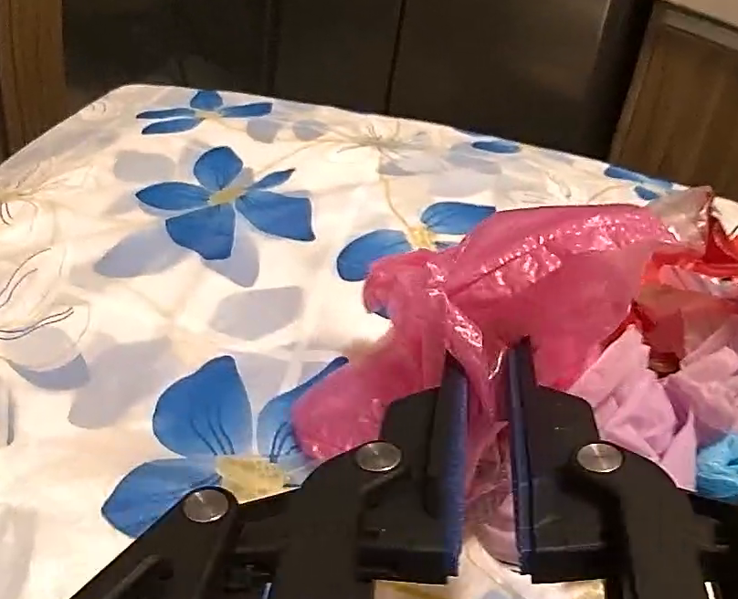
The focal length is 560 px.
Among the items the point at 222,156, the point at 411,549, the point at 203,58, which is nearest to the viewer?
the point at 411,549

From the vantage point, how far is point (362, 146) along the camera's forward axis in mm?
369

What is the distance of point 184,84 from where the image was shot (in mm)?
1128

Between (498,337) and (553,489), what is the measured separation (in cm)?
4.4

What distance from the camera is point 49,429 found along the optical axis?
168mm

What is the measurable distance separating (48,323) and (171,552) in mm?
173

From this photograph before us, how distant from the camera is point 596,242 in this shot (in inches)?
4.22

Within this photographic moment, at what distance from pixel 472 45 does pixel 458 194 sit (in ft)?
1.966

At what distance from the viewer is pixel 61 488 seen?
15.3 cm

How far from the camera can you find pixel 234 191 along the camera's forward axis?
300mm

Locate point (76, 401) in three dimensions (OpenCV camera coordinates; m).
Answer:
(-0.107, 0.040, 0.180)

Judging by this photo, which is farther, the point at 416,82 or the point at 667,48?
the point at 416,82

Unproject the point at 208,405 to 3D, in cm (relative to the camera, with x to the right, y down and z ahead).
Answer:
(-5.7, 3.8, 18.9)

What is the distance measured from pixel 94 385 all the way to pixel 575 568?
17.5 cm

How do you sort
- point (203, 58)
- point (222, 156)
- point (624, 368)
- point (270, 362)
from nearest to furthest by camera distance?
point (624, 368) → point (270, 362) → point (222, 156) → point (203, 58)

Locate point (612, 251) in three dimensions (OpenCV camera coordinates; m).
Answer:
(0.050, -0.009, 0.108)

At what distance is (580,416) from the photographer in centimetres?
9.1

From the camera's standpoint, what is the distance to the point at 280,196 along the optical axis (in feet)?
0.986

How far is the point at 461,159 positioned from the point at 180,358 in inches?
9.71

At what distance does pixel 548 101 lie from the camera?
2.545ft

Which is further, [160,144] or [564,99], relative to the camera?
[564,99]

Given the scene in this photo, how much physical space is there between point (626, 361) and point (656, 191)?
10.89 inches

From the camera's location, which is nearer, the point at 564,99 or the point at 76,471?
the point at 76,471
